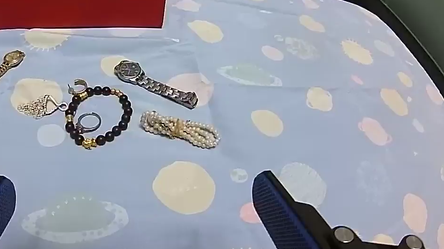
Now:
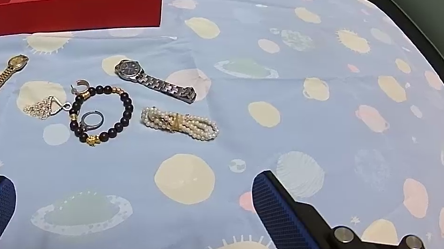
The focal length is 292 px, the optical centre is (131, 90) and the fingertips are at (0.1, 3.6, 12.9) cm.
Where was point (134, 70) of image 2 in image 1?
[134, 71]
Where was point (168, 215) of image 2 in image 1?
[166, 224]
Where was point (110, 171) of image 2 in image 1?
[106, 176]
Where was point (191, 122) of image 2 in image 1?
[192, 129]
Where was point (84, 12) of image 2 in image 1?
[85, 9]
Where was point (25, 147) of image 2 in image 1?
[18, 147]
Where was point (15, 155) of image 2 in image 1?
[8, 155]
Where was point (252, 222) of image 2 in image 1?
[253, 233]
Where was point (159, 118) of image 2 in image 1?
[159, 123]
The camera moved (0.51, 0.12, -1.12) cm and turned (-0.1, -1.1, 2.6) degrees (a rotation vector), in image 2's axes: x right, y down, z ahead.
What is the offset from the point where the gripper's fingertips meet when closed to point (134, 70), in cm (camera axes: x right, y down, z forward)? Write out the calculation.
Match in image 1: (134, 71)
Lens distortion: small
Without the rotation = (134, 71) rotated by (0.1, 1.1, -2.6) degrees = (139, 70)
Disparity in x = 139 - 134 = 5 px, too small to triangulate
Depth by eye ≈ 30.8 cm
Right of the camera = (x - centre x) · depth / focal length = (134 - 131) · 30.8 / 292 = 0.3 cm
Down from the camera = (y - centre y) · depth / focal length = (70 - 90) · 30.8 / 292 = -2.1 cm
Offset = (right, down, depth) - fingertips = (0.3, -2.1, 30.8) - (0.1, 3.6, 12.9) = (0.2, -5.7, 17.9) cm
Between the fingers? no
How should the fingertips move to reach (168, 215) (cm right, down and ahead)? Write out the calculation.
Match in image 1: (166, 224)
Lens distortion: large, but it has little effect on this depth
Without the rotation = (166, 224) rotated by (0.1, 1.1, -2.6) degrees = (178, 222)
Disparity in x = 178 - 168 = 10 px
Pixels from centre = 178 - 131 = 47 px
Depth = (focal length · move right - pixels from centre · move ahead) / disparity = (292 · 0.51 - 47 · (-1.12)) / 10 = (148.92 - (-52.64)) / 10 = 201.56 / 10 = 20.2 cm
Right of the camera ≈ 2.8 cm
Down from the camera ≈ 9.4 cm
Offset = (right, down, depth) - fingertips = (2.8, 9.4, 20.2) - (0.1, 3.6, 12.9) = (2.7, 5.8, 7.3) cm
Between the fingers? no
